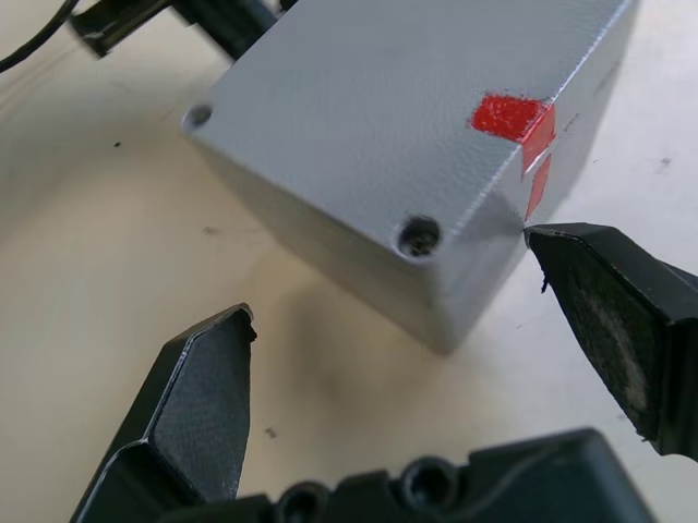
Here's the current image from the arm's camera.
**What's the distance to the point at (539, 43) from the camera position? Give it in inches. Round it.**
3 inches

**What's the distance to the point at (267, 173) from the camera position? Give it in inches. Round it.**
3 inches

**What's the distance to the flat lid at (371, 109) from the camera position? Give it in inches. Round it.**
4 inches

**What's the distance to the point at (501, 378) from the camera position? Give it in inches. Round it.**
5 inches

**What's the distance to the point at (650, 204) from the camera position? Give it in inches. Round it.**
5 inches

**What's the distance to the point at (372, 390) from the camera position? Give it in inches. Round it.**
5 inches

